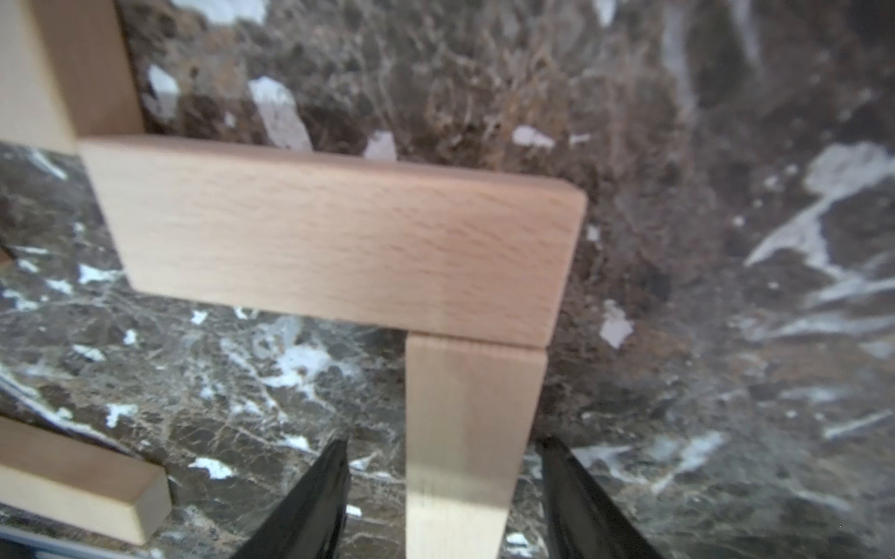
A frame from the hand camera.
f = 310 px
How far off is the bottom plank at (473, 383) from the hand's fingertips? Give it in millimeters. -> Approximately 40 millimetres
